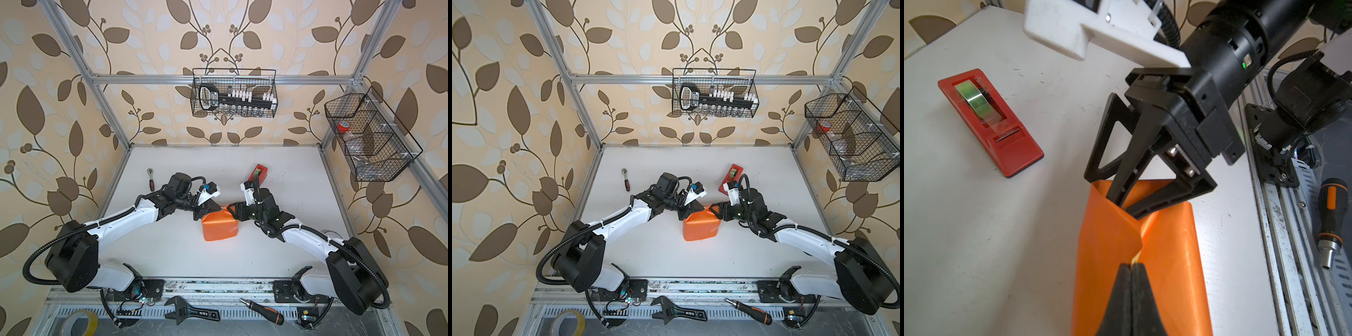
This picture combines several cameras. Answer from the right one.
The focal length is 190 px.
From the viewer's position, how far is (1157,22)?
117 millimetres

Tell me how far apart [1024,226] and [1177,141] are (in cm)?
23.9

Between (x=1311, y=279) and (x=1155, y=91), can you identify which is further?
(x=1311, y=279)

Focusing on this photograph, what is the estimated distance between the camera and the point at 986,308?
8.10 inches

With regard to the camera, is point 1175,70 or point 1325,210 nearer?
point 1175,70

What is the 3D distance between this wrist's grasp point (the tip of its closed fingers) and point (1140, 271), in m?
0.014

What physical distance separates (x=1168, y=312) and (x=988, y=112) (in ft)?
0.998

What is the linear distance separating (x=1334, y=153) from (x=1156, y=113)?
1.697 feet

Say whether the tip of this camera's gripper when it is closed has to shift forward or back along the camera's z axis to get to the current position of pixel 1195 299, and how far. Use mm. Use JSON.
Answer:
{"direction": "forward", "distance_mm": 28}

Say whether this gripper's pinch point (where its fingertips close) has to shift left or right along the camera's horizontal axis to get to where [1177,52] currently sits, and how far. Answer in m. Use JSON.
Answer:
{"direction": "right", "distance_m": 0.026}

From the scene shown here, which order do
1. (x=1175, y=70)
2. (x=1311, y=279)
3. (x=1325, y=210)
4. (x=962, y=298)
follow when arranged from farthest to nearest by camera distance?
(x=1325, y=210)
(x=1311, y=279)
(x=962, y=298)
(x=1175, y=70)

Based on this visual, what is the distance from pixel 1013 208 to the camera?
262 mm

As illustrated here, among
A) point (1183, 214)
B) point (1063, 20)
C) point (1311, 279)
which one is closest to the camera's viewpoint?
point (1063, 20)

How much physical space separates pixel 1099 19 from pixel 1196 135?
7.4 centimetres

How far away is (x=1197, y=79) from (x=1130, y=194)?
83 mm

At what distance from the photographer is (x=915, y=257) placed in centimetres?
22.2

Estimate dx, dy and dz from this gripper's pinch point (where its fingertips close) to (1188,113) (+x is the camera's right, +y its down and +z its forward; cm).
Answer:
(3.0, -7.8, 0.3)

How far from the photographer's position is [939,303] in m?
0.204

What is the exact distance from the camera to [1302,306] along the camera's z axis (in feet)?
0.777

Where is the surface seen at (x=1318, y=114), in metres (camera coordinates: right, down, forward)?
(0.283, -0.075, 0.268)

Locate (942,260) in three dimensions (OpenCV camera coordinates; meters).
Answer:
(-0.216, 0.100, 0.224)

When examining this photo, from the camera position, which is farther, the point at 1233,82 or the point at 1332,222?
the point at 1332,222

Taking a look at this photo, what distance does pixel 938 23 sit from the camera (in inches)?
18.10

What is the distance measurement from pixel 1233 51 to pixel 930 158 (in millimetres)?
401

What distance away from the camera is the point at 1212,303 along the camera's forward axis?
0.230 metres

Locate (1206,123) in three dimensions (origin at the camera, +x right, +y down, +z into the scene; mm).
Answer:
(42, -23, 100)

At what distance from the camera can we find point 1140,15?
0.111 metres
